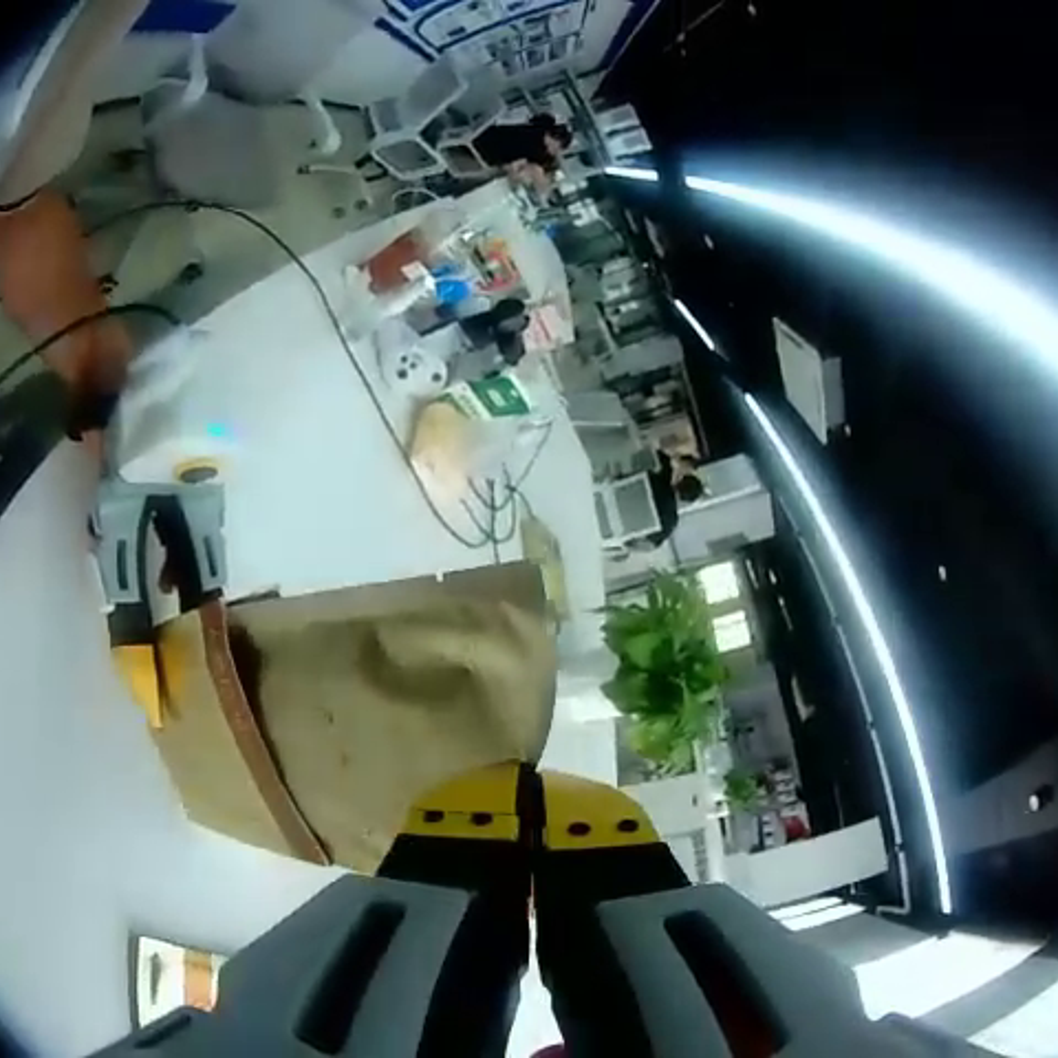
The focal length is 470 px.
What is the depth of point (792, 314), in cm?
347.3
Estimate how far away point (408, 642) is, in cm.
12.4
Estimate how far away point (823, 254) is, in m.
2.593
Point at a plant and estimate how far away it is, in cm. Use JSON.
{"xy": [668, 677], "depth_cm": 76.0}
